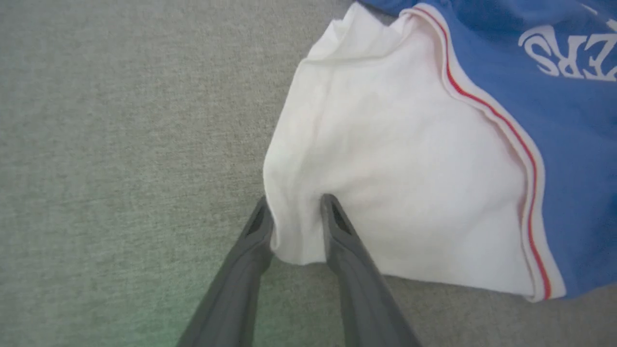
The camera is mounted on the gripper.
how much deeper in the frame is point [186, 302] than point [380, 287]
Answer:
Roughly 2.4 cm.
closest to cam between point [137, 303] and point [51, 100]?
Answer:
Point [137, 303].
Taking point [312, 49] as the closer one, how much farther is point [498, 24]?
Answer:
Roughly 2.5 cm.
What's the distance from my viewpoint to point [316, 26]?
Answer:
Roughly 14.1 cm.
